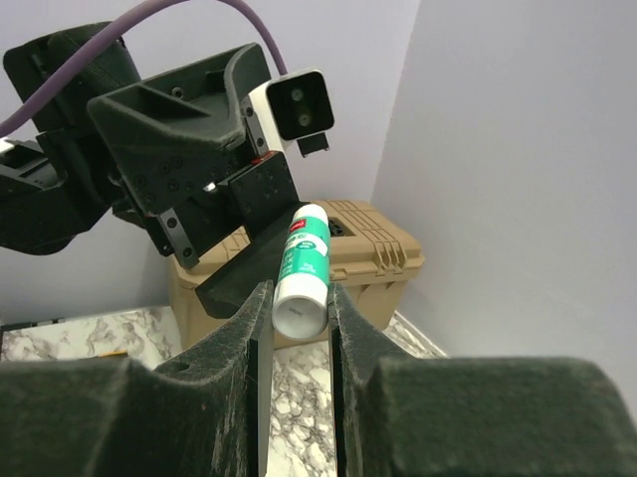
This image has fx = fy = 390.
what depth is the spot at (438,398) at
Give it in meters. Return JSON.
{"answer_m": 0.032}

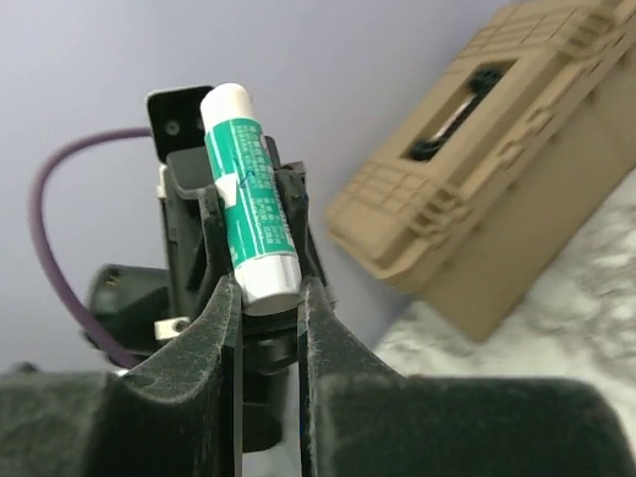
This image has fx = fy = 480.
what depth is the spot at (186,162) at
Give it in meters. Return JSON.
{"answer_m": 0.233}

